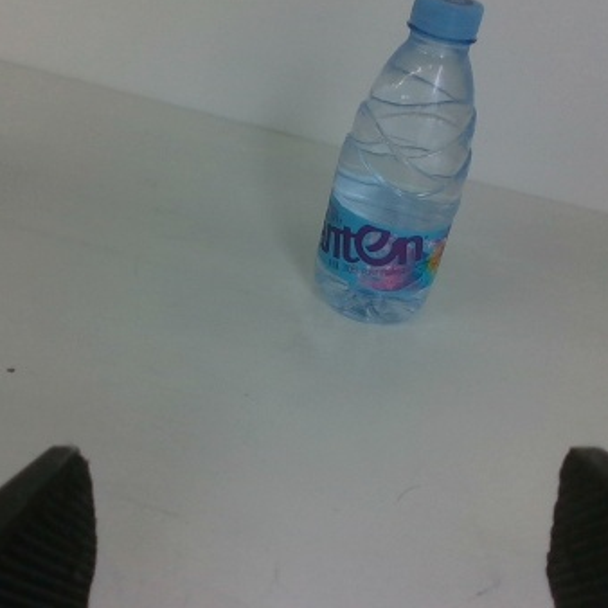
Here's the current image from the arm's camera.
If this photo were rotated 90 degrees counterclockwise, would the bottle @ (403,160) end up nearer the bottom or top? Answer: top
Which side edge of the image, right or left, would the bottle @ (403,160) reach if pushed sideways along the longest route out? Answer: left
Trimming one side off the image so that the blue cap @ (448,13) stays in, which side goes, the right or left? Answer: left
